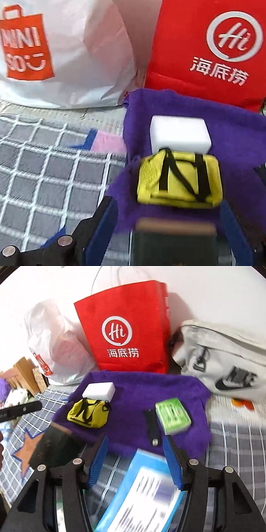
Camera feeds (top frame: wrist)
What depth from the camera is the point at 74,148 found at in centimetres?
27.7

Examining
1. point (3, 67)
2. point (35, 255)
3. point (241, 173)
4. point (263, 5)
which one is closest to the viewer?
point (35, 255)

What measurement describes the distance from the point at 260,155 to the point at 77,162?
0.296 m

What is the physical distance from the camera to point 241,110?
0.324 metres

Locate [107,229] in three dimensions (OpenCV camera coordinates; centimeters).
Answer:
(-1.4, 4.6, 9.1)

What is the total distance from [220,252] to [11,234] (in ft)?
0.835

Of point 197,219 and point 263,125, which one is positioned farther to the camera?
point 263,125

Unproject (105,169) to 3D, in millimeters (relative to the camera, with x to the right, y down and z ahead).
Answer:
(-36, 46, 262)

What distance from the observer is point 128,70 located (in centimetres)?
31.9

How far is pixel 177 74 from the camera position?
32.0 cm

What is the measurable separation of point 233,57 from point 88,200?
28.7 cm

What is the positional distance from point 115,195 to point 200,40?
0.779 ft

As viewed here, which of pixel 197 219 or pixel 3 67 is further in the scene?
pixel 3 67

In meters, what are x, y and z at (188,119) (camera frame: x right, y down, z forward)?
(0.081, -0.020, 0.291)

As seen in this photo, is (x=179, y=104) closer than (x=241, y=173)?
No

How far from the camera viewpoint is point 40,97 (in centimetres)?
28.6

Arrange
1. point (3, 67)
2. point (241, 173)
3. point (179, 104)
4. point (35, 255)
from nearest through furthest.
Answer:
point (35, 255) < point (3, 67) < point (241, 173) < point (179, 104)

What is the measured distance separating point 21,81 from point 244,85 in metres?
0.345

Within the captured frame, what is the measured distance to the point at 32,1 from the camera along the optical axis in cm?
16.2

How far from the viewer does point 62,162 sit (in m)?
0.261

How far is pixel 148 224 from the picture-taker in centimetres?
16.8

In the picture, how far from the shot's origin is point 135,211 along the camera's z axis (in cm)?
20.6

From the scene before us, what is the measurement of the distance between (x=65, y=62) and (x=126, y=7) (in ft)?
0.640
